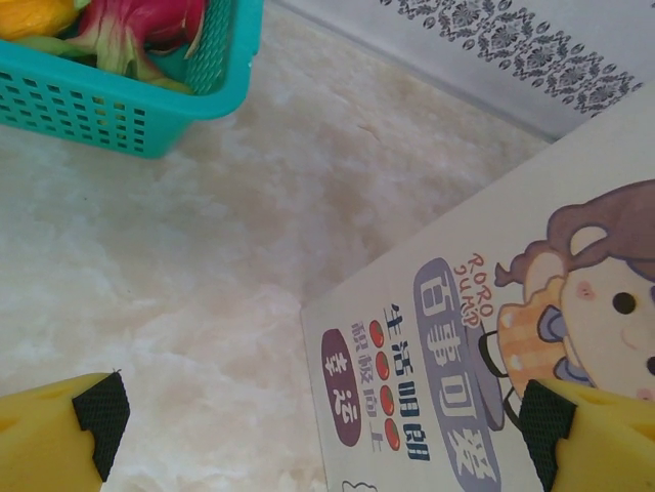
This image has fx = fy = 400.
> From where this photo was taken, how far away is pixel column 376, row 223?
Approx. 369 millimeters.
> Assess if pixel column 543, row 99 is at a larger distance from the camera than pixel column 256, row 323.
Yes.
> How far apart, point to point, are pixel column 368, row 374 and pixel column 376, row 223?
Approx. 173 millimeters.
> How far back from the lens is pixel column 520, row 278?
Approx. 134 millimeters.
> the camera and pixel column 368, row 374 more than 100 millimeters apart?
Yes.
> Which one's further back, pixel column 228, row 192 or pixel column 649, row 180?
Pixel column 228, row 192.
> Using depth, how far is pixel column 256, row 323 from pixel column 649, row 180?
Approx. 236 millimeters.
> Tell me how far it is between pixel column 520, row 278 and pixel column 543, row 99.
Approx. 532 millimeters.
